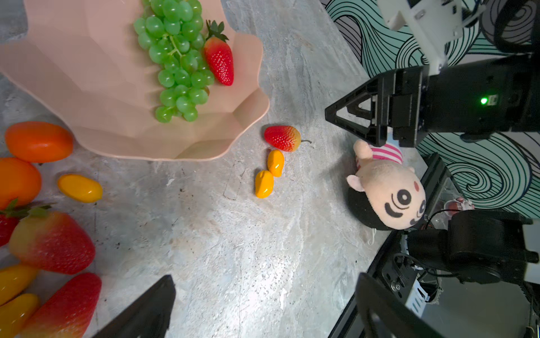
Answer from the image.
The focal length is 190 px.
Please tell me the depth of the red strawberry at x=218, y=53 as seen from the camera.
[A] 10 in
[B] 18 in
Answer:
A
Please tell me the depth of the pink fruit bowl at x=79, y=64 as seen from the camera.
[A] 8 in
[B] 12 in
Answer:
A
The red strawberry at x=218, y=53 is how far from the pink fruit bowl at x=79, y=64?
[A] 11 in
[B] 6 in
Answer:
B
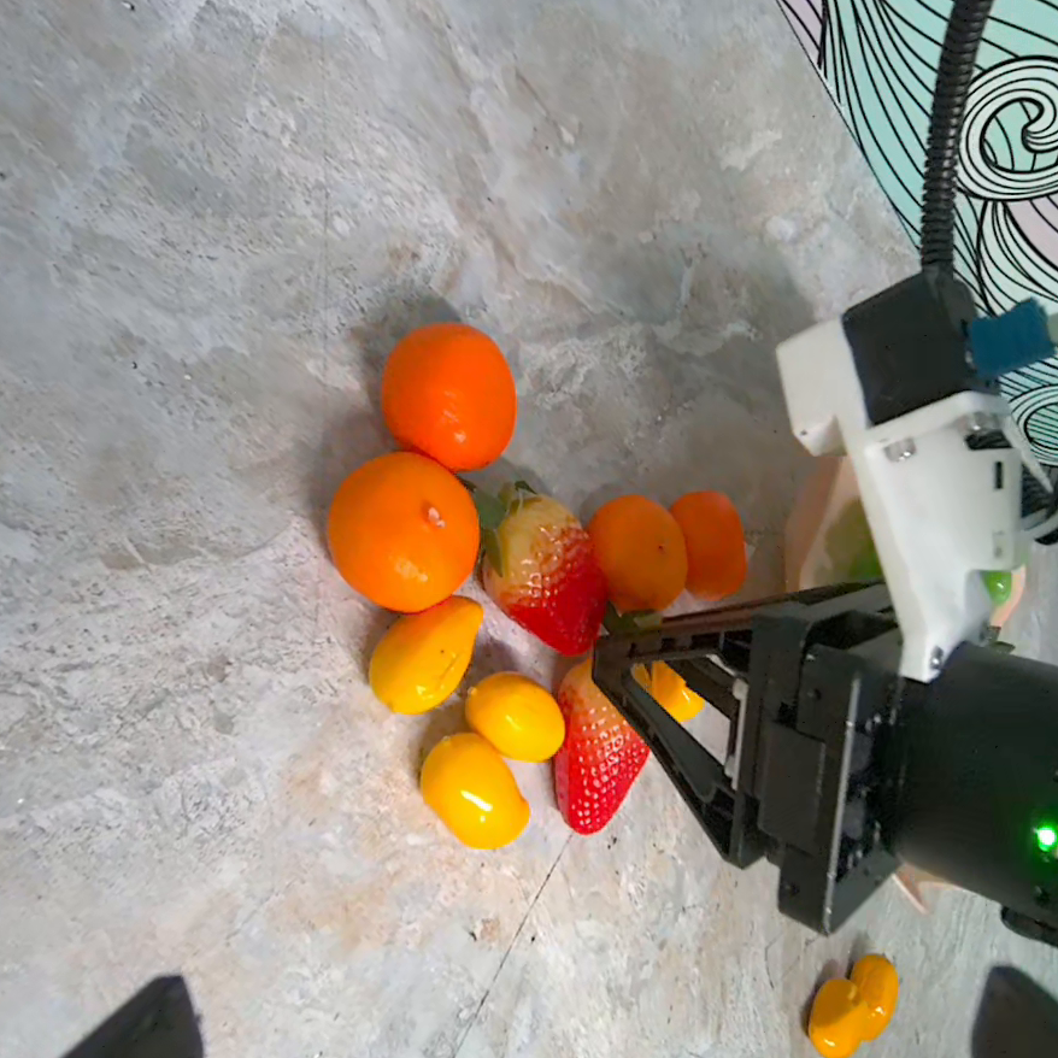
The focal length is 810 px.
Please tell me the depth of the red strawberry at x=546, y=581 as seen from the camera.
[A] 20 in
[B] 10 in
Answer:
B
